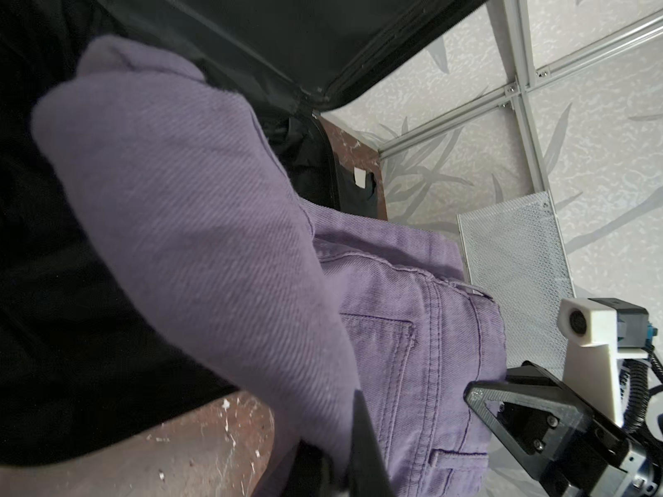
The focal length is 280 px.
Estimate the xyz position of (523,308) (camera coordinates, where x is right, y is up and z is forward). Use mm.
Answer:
(442, -128, 627)

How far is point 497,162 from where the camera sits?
0.70 m

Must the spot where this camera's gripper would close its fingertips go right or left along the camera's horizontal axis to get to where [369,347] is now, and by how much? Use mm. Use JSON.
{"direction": "right", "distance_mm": 27}

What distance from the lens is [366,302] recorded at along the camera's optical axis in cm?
20.9

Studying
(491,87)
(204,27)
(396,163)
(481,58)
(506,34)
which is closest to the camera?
(204,27)

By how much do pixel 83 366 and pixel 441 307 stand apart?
0.30m

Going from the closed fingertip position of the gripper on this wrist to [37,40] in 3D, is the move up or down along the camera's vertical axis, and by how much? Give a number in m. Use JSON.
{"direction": "up", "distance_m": 0.212}

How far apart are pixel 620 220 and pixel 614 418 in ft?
1.78

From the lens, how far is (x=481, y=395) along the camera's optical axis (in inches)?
8.71

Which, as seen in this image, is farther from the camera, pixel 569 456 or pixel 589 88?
pixel 589 88

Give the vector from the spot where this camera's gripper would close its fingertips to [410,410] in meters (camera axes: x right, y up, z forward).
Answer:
(0.059, -0.066, 0.120)

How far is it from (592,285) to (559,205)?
0.17 metres

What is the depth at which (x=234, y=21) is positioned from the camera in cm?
30.4

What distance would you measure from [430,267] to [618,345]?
0.488 feet

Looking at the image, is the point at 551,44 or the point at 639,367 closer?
the point at 639,367

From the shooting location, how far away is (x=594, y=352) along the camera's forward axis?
21.8cm

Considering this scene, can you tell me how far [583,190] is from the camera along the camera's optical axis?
58.9 centimetres

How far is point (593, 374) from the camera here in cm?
22.0

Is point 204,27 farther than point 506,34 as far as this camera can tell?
No

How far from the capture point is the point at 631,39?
1.768 feet

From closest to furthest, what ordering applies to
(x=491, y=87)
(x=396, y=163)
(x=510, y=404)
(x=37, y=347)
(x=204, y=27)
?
1. (x=37, y=347)
2. (x=510, y=404)
3. (x=204, y=27)
4. (x=491, y=87)
5. (x=396, y=163)

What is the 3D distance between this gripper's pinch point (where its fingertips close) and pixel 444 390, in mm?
166

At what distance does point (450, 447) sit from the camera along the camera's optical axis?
0.751 ft

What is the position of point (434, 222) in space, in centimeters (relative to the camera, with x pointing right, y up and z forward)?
(29.6, 7.0, 79.3)

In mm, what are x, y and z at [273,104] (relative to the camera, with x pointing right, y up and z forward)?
(-77, 180, 375)

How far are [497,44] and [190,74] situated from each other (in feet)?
2.27

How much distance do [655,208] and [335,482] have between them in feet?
2.58
